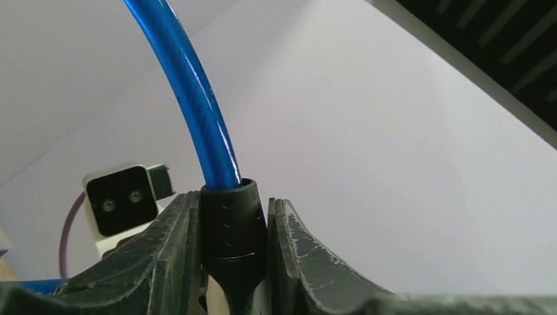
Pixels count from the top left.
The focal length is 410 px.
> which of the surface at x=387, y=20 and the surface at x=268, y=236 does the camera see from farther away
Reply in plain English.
That would be the surface at x=387, y=20.
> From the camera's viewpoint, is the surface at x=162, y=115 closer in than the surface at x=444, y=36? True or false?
true
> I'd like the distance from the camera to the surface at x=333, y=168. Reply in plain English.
It's about 824 millimetres away.
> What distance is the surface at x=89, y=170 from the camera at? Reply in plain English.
Around 842 millimetres.
